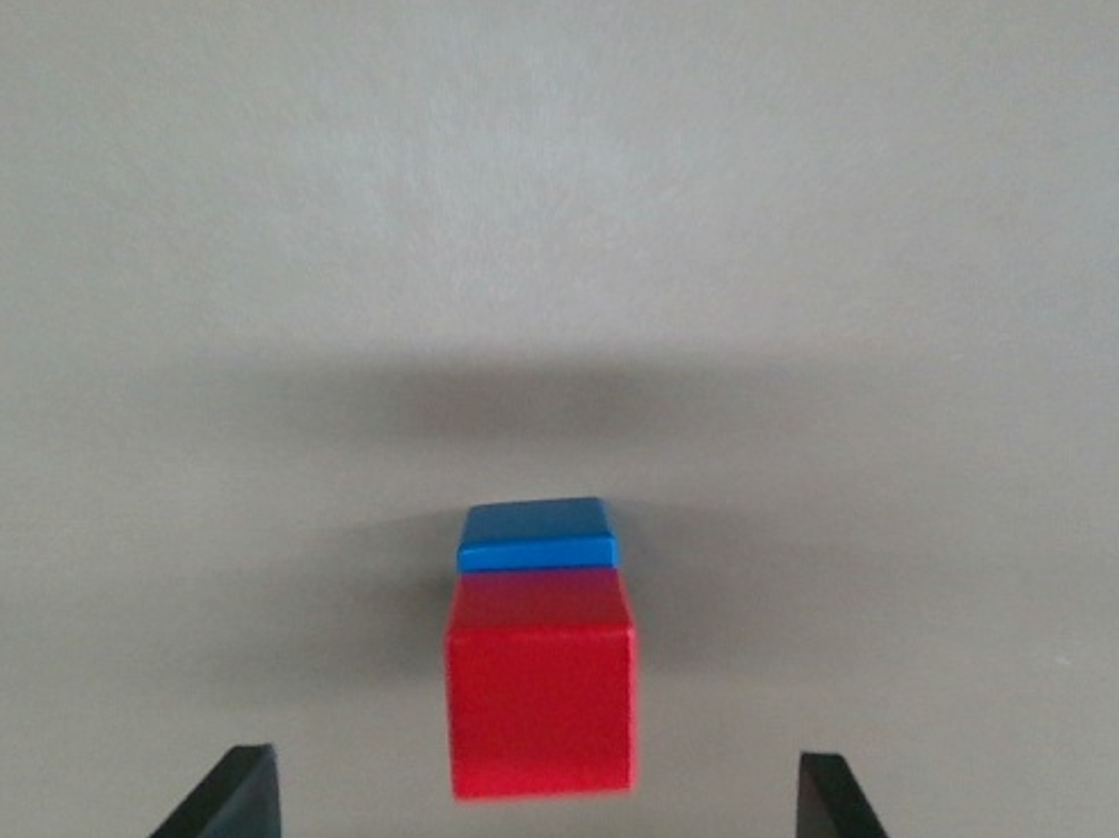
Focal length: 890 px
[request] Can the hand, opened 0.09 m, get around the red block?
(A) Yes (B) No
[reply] (A) Yes
